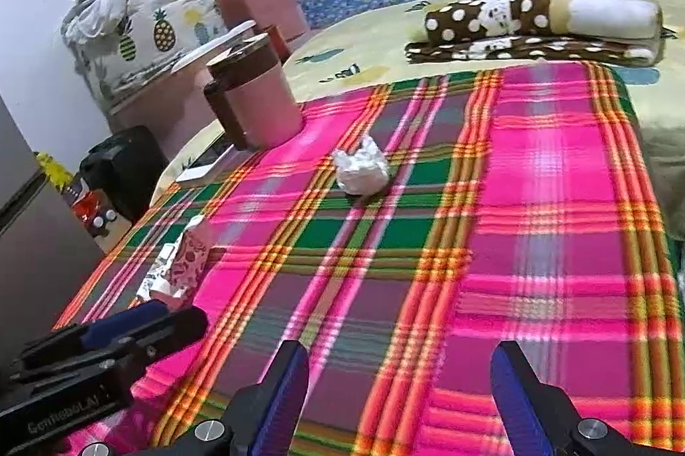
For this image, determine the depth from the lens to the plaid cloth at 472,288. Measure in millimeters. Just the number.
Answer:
231
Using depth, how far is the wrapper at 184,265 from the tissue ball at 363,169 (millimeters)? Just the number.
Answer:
166
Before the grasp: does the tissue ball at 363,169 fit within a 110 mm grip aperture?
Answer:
yep
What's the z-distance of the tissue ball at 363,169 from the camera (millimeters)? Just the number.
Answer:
311
